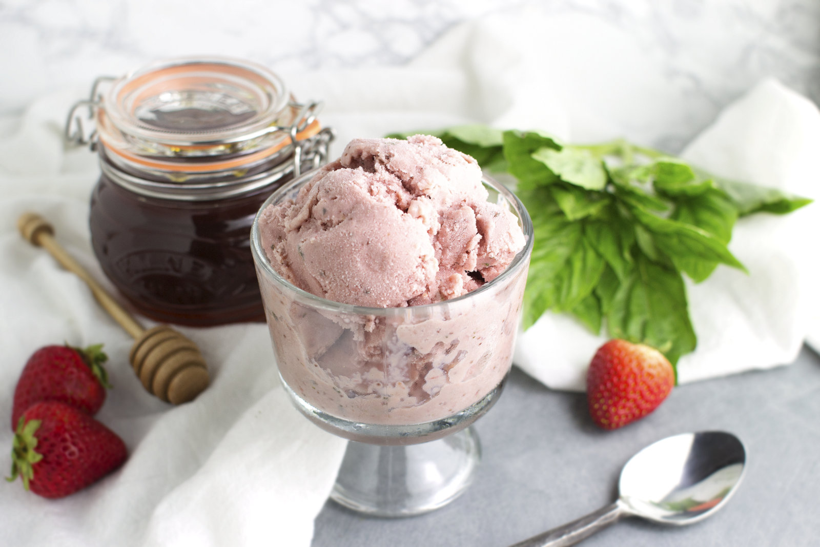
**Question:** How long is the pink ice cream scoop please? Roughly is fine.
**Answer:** From one end to the other, the pink ice cream scoop is roughly 3 inches.

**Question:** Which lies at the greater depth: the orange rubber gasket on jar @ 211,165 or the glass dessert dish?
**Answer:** Of the orange rubber gasket on jar @ 211,165 and the glass dessert dish, the one with the larger depth is the orange rubber gasket on jar.

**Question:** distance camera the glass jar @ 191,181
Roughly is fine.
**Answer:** From the viewpoint of this photo, the glass jar @ 191,181 is 16 inches away.

